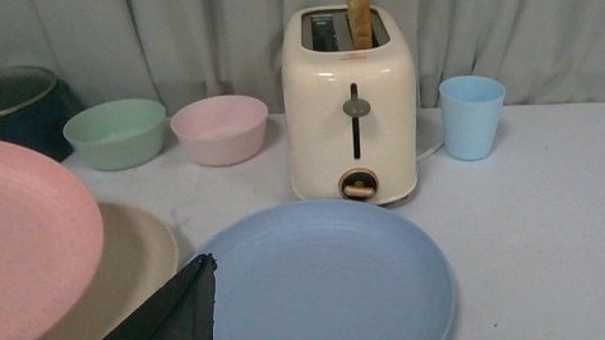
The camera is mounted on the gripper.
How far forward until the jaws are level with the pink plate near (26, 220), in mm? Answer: 250 millimetres
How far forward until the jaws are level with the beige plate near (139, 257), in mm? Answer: 282 millimetres
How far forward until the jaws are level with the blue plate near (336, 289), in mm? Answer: 241 millimetres
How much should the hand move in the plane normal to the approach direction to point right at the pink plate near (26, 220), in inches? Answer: Left: 11.2 inches and down: 7.6 inches
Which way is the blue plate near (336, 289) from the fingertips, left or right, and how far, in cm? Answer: Left: 3.0 centimetres
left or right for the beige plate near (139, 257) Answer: Left
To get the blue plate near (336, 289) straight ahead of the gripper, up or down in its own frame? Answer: Down
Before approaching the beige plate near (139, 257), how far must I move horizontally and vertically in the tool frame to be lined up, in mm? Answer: Left: 217 millimetres and down: 262 millimetres
